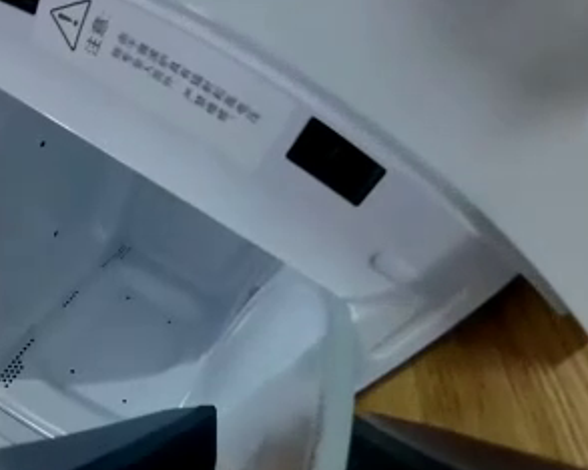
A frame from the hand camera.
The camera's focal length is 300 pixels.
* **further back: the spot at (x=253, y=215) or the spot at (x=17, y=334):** The spot at (x=17, y=334)
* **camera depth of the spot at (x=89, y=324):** 29.2cm
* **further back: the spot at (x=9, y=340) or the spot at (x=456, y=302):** The spot at (x=9, y=340)
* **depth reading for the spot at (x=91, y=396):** 23.9cm
